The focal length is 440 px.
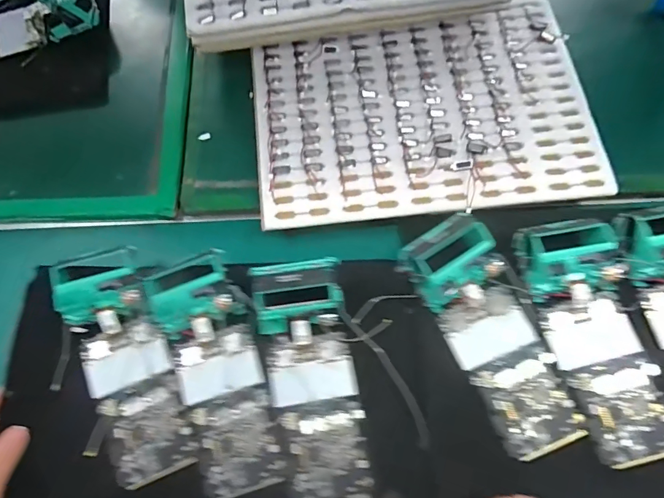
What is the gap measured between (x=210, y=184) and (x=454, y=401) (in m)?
0.300

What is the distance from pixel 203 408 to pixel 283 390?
0.225 ft

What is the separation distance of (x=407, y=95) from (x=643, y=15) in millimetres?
306

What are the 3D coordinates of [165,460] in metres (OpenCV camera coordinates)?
(-0.134, 0.170, 0.333)

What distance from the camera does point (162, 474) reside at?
330mm

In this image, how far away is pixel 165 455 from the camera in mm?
334

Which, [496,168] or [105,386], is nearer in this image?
[105,386]

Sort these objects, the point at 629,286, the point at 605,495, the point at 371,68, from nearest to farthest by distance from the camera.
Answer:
1. the point at 605,495
2. the point at 629,286
3. the point at 371,68

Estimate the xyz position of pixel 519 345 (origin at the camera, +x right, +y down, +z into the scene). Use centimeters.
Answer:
(15.5, 8.2, 37.5)

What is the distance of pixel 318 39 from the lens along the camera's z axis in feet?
1.549

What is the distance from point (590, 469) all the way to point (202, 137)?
0.450m

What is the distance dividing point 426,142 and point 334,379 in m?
0.235

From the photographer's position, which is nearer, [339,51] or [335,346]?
[335,346]

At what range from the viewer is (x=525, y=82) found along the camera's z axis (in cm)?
45.4

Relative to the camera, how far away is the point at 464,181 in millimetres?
413

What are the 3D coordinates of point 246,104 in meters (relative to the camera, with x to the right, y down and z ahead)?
(-0.092, -0.151, 0.465)

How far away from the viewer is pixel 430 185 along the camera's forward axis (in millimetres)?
413

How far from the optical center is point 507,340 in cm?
37.6

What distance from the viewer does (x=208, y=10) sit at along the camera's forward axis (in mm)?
425

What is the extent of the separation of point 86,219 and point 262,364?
238 mm

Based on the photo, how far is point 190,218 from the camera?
430 mm

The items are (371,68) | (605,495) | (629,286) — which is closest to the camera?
(605,495)

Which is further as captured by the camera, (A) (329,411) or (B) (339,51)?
(B) (339,51)
